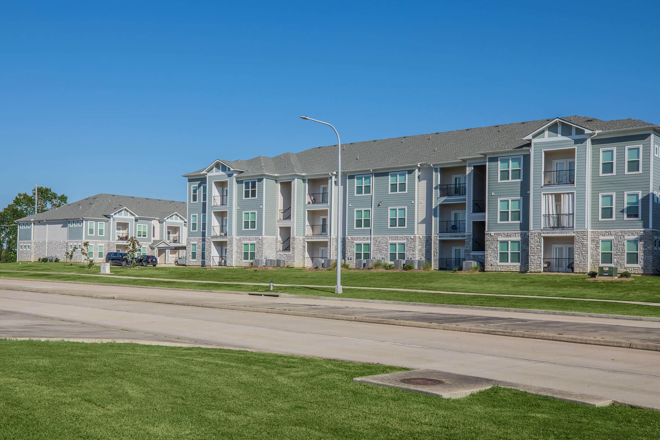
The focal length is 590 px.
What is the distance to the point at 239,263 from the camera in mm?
61594

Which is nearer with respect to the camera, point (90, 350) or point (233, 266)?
point (90, 350)

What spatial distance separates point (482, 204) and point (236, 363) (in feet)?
137

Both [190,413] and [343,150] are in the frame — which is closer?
[190,413]

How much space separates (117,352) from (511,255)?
38.9 metres

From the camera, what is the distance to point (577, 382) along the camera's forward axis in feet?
32.1

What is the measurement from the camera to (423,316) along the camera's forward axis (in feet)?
66.9

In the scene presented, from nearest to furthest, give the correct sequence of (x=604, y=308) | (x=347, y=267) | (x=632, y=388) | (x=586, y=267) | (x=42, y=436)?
1. (x=42, y=436)
2. (x=632, y=388)
3. (x=604, y=308)
4. (x=586, y=267)
5. (x=347, y=267)

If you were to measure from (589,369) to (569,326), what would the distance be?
24.3 feet

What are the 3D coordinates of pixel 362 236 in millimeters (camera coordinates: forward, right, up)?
(55688, 3096, -1554)

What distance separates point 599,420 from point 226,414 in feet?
14.0

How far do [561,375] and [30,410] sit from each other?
845 cm

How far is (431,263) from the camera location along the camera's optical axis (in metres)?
50.5

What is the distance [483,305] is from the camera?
26062mm

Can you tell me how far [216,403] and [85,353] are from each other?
4531 mm

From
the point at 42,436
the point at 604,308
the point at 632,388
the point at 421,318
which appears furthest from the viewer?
the point at 604,308

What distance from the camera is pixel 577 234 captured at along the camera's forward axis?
139 ft

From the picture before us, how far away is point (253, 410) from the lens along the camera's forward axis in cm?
671

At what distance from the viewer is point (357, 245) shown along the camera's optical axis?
2202 inches

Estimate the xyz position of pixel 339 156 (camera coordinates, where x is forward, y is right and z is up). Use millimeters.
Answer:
(32969, 549, 3565)

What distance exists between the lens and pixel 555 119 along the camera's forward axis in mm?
43188

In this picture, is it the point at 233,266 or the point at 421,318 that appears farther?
the point at 233,266

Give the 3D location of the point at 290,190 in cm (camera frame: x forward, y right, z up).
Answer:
(6253, -421, 318)
